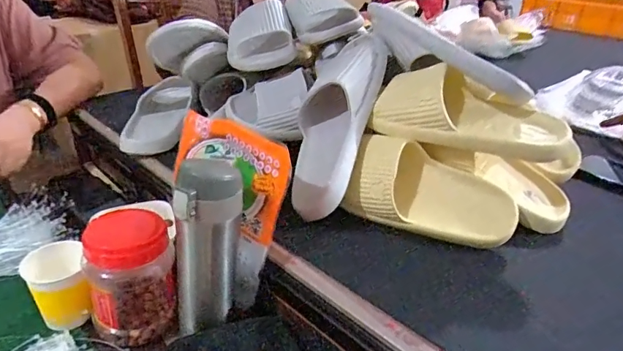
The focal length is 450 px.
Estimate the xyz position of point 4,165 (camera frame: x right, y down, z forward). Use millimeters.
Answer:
(-476, -15, 697)

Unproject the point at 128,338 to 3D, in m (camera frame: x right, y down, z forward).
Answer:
(-0.208, 0.186, 0.510)

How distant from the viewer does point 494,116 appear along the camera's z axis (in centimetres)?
54.4

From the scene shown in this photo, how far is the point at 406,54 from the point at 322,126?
0.14 m

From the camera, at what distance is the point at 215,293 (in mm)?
493

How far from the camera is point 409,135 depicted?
1.775 ft

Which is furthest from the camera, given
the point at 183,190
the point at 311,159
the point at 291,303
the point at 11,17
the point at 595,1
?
the point at 595,1

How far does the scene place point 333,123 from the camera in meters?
0.56

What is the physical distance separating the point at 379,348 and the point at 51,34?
862mm

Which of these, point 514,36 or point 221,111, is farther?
point 514,36

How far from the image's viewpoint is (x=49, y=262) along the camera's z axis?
1.715ft

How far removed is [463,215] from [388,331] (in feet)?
0.64

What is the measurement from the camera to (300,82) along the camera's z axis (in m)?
0.65

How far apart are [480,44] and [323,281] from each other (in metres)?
1.19

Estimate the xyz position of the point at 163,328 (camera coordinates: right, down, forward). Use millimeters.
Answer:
(-173, 179, 524)

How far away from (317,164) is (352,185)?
0.05m

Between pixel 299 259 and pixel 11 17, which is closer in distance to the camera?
pixel 299 259

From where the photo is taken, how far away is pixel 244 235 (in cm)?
51.2

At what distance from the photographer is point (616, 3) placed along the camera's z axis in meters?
1.57

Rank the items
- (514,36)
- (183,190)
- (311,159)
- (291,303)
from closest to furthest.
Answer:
(183,190)
(291,303)
(311,159)
(514,36)

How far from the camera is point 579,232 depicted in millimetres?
689

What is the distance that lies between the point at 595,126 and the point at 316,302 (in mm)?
683
